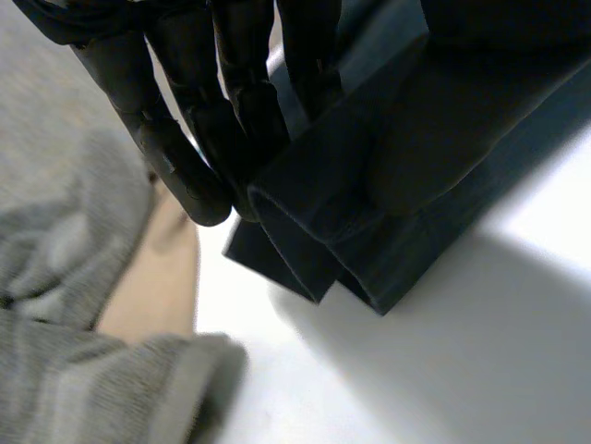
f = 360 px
Prompt: Does the spot at x=90, y=148 appear deeper in the image than the spot at x=170, y=163? Answer yes or no.
Response: Yes

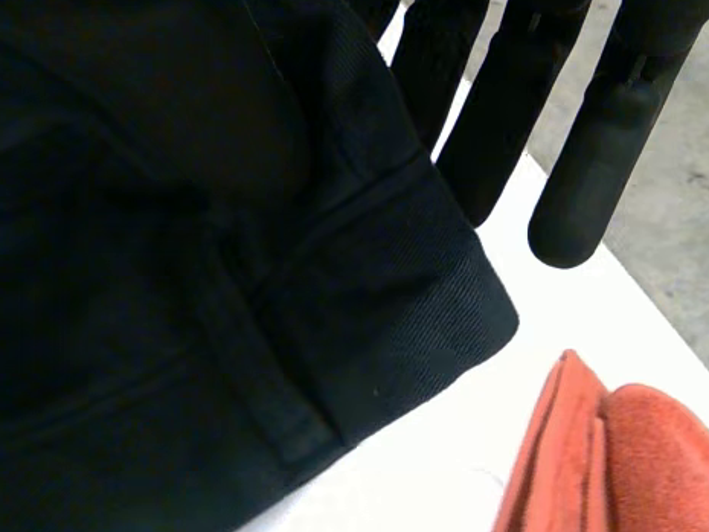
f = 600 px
Prompt: Does the orange towel at x=686, y=494 appear deeper in the image than the spot at x=529, y=205? Answer yes or no.
Response: No

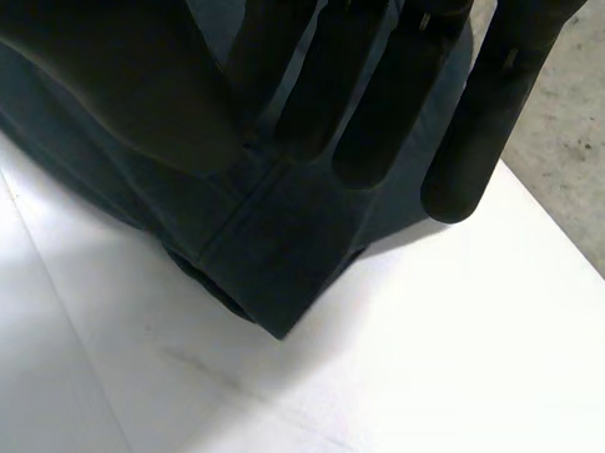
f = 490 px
Prompt: Does the spot at x=38, y=353 appear deeper in the image than the spot at x=4, y=125? Answer yes or no.
Response: No

